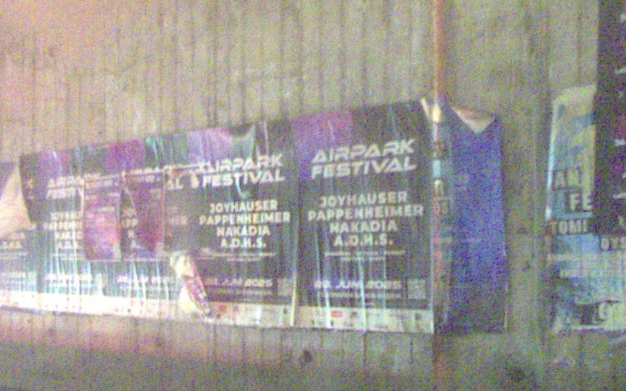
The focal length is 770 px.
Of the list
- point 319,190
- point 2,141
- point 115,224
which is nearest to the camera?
point 319,190

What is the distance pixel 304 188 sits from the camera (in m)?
3.13

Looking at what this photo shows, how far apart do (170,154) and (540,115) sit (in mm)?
1649

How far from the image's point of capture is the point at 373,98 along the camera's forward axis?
298cm

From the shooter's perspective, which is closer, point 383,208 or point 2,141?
point 383,208

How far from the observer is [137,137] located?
3686mm

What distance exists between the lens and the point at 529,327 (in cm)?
264

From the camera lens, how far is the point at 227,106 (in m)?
3.39

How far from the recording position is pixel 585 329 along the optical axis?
2505 mm

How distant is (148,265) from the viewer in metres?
3.55

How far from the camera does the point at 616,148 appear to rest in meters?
2.52

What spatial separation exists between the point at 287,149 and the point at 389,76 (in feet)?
1.67

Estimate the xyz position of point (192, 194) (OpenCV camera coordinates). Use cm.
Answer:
(-55, 0, 344)

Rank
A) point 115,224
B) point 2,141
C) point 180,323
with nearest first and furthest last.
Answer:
point 180,323
point 115,224
point 2,141

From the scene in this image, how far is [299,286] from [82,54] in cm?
179

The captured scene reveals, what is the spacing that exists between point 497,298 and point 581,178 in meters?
0.48

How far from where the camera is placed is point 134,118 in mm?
3683

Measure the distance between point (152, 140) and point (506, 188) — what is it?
1.66 meters

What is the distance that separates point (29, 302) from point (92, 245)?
23.7 inches

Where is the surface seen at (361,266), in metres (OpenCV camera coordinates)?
(0.18, 0.27, 2.97)

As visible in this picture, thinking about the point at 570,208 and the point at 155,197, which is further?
the point at 155,197

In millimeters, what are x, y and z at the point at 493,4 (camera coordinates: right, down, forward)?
(619, -645, 2820)

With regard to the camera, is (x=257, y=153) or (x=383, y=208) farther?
(x=257, y=153)
